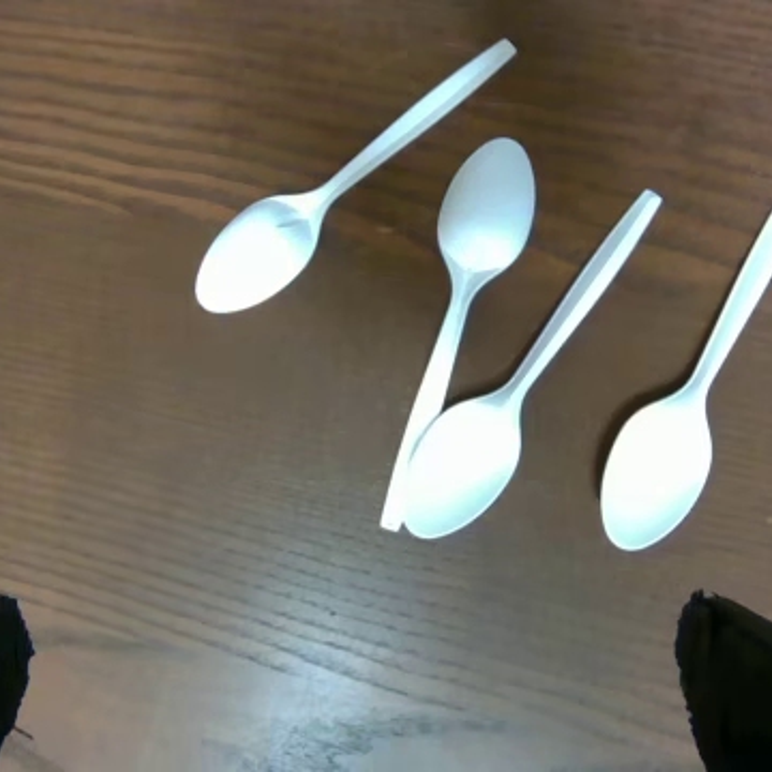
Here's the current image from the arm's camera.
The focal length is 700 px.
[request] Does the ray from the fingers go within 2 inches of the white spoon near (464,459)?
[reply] no
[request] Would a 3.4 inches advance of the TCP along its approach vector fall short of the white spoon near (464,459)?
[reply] yes
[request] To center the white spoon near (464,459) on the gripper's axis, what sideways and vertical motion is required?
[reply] right 1.9 inches / down 3.0 inches
